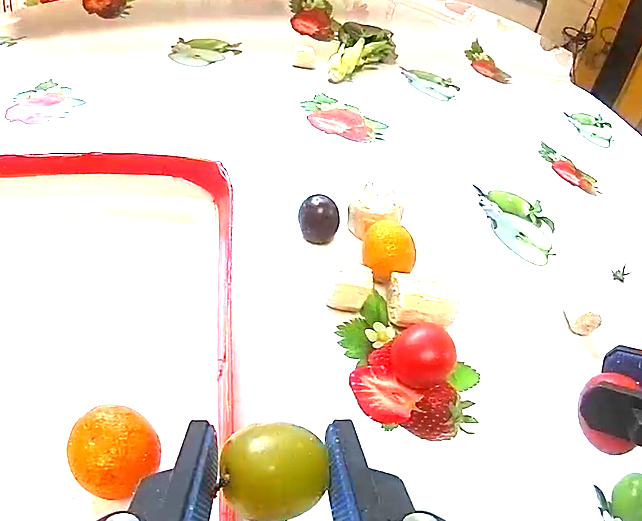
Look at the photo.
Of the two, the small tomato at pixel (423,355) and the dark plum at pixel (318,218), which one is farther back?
The dark plum
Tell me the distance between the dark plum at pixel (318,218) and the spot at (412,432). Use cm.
~13.3 centimeters
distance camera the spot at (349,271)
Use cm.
~24.6 centimeters
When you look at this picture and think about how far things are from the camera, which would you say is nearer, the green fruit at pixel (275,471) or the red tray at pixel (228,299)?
The green fruit
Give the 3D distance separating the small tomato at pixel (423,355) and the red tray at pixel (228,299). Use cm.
~9.5 centimeters
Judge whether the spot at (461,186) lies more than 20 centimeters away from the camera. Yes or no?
Yes
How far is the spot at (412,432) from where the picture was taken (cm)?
~21.5 centimeters
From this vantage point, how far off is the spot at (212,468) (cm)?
~10.4 centimeters
